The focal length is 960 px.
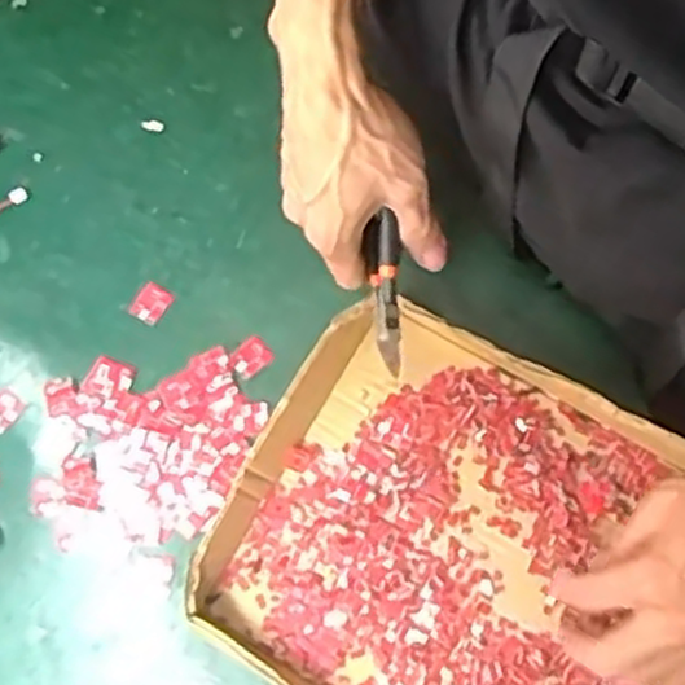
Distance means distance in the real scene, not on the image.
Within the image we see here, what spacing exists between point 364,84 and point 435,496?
0.259m

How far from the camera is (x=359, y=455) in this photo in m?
0.604

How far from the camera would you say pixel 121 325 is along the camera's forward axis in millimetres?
636

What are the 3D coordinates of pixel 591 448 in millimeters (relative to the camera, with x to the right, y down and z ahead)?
(156, 66, 592)

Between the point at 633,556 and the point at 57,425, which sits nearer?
the point at 633,556

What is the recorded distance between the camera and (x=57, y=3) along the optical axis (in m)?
0.690

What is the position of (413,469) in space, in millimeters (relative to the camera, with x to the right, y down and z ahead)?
(45, 77, 597)

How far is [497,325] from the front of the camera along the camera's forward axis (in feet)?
2.003

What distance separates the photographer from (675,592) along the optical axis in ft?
1.532

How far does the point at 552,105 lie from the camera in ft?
1.299

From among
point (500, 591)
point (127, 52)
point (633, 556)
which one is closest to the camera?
point (633, 556)

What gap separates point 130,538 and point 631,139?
0.387 m

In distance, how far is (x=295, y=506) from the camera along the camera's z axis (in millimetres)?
602

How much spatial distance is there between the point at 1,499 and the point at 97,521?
61mm

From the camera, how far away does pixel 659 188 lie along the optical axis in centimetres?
39.0

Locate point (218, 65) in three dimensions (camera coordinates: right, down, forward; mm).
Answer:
(-85, -194, 671)

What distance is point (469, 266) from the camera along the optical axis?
628mm

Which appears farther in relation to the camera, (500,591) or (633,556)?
(500,591)

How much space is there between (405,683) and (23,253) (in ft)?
1.202

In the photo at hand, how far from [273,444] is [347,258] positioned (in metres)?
0.130

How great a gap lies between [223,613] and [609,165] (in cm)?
36.1

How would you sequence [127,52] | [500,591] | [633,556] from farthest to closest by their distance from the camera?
[127,52] > [500,591] > [633,556]
